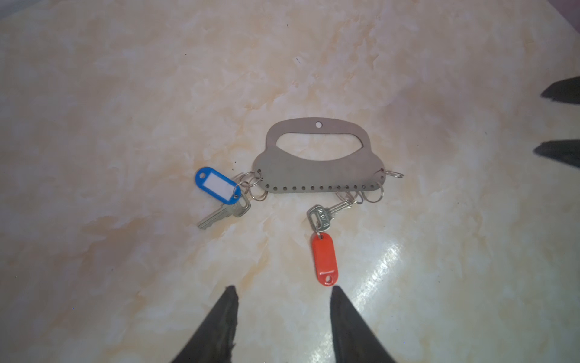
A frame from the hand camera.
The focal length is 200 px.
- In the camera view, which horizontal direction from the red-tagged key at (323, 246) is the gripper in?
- Left.
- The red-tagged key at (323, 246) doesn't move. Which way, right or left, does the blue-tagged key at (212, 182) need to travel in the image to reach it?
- Right.
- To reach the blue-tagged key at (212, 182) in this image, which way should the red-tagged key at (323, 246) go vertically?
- Up.
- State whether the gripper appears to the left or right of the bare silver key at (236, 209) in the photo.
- Right.
